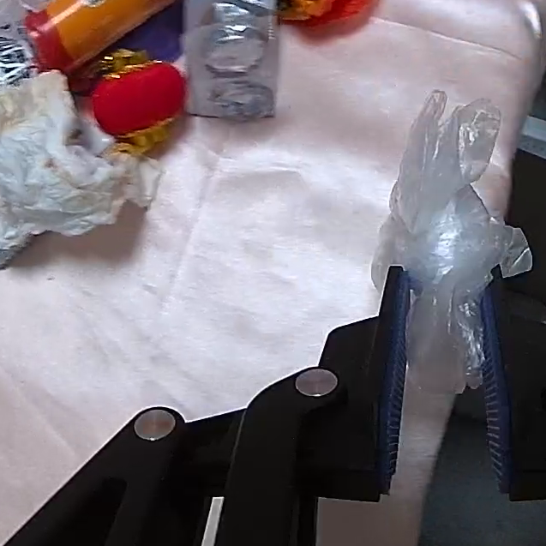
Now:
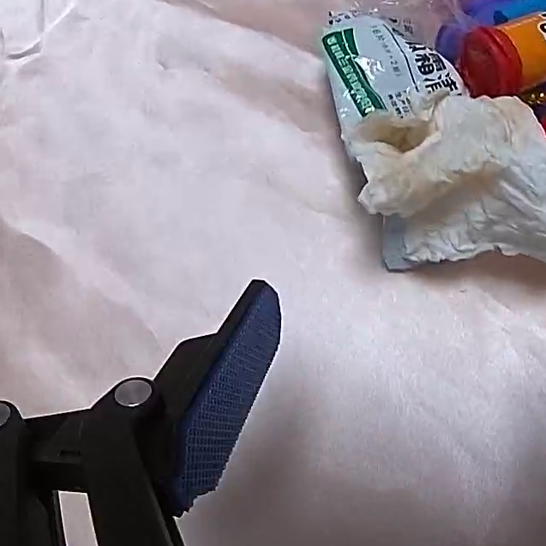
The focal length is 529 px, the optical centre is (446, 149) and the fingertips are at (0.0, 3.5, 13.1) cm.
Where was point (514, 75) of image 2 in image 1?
[54, 48]
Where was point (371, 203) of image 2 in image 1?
out of view
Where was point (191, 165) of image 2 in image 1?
out of view
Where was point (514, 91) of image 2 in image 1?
[59, 63]
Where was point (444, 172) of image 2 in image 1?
out of view
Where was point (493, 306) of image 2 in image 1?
[74, 291]
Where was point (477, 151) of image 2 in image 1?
out of view
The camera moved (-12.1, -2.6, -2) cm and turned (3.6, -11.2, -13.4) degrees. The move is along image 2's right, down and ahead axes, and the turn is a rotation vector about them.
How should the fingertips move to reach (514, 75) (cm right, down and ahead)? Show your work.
Same point in image 1: (54, 48)
Lens distortion: too large to triangulate
Depth by eye ≈ 19.1 cm
Right of the camera = (x - centre x) · depth / focal length = (514 - 446) · 19.1 / 529 = 2.5 cm
Down from the camera = (y - centre y) · depth / focal length = (75 - 149) · 19.1 / 529 = -2.7 cm
Offset = (right, down, depth) - fingertips = (2.5, -2.7, 19.1) - (0.0, 3.5, 13.1) = (2.5, -6.2, 6.0) cm
Is that point where the fingertips would close? no
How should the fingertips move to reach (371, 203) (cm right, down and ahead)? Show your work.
Same point in image 1: out of view, so can't triangulate
Depth by eye ≈ 15.2 cm
Right of the camera = (x - centre x) · depth / focal length = (371 - 446) · 15.2 / 529 = -2.2 cm
Down from the camera = (y - centre y) · depth / focal length = (203 - 149) · 15.2 / 529 = 1.6 cm
Offset = (right, down, depth) - fingertips = (-2.2, 1.6, 15.2) - (0.0, 3.5, 13.1) = (-2.2, -1.9, 2.1) cm
Is that point where the fingertips would close? no
